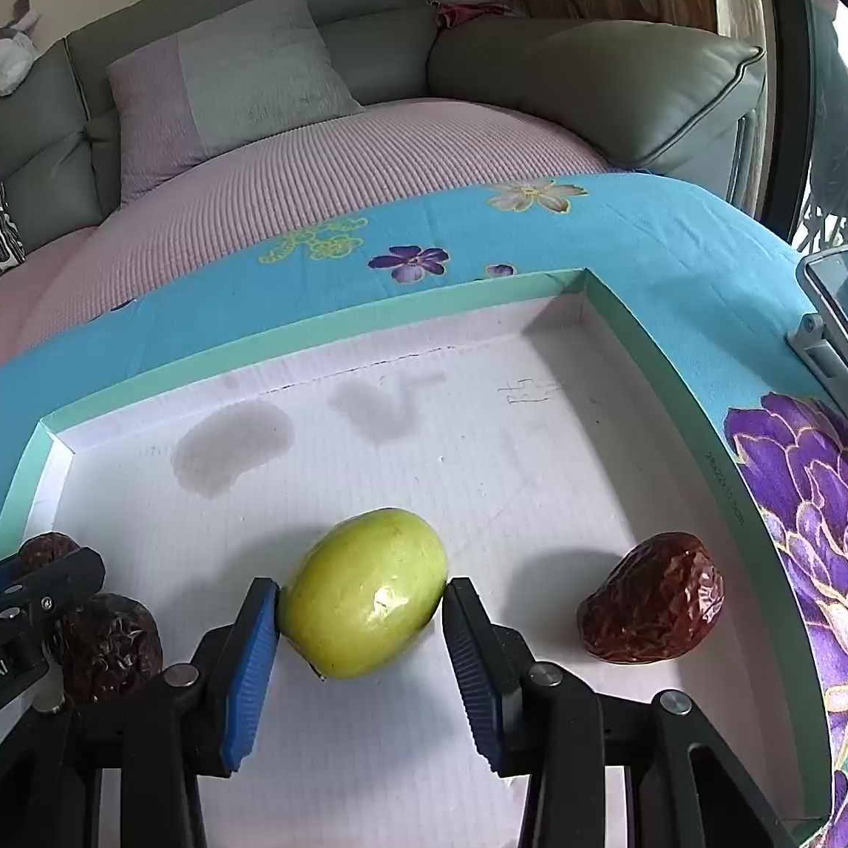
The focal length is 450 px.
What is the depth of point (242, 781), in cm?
11.3
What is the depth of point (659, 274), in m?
0.195
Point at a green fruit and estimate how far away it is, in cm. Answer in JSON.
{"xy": [369, 584], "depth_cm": 10.4}
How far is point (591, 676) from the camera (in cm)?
10.9
